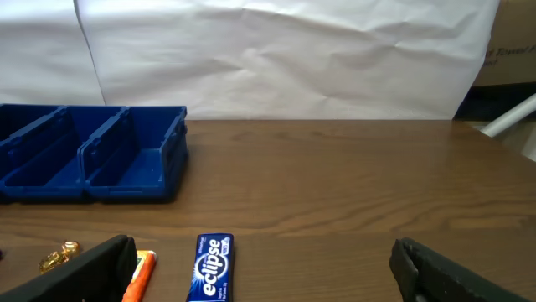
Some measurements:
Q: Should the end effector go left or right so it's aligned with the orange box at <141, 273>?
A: Left.
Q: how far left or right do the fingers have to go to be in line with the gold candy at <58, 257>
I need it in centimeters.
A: Left 21.4 centimeters.
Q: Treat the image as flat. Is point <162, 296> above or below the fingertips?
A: Below.
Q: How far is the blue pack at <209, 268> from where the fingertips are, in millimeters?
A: 184 millimeters.
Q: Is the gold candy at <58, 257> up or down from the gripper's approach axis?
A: Down.
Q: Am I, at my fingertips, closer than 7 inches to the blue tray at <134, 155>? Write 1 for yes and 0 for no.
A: 0
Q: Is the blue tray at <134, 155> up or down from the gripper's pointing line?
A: Down.
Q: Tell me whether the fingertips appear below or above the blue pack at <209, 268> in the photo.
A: Above.
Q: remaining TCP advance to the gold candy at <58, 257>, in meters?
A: 0.116 meters.
